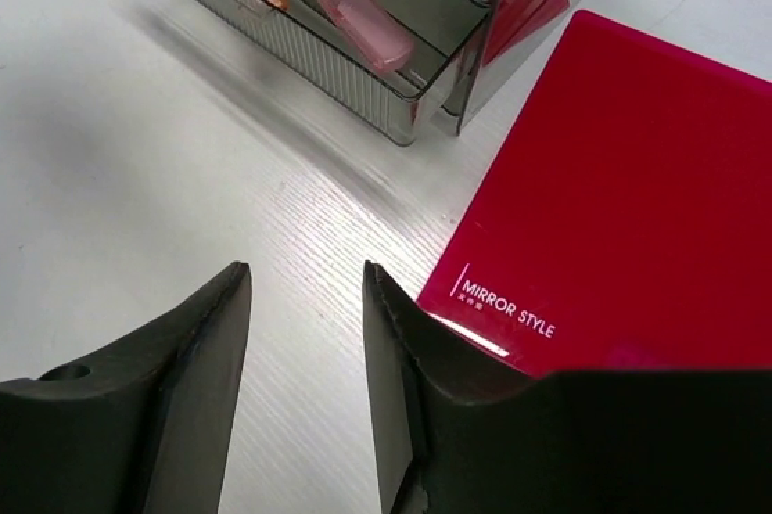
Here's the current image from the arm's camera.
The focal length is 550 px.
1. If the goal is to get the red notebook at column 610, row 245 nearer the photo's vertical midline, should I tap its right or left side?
right
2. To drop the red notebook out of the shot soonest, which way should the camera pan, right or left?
left
